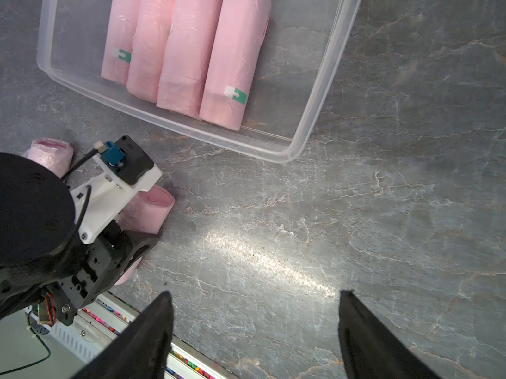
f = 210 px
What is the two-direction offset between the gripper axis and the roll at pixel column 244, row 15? Shift 1.0 centimetres left and 13.1 centimetres up.
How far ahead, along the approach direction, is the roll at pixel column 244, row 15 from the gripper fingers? 17.5 centimetres more.
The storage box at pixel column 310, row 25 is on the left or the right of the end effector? That's right.
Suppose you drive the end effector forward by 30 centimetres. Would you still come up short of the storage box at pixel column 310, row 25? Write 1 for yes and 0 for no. 0
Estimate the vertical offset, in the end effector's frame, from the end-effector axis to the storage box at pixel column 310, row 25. It's 12.8 centimetres up.
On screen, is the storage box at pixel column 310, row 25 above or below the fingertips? The storage box at pixel column 310, row 25 appears above the fingertips in the camera image.
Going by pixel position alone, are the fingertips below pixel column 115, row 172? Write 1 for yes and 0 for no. 1.
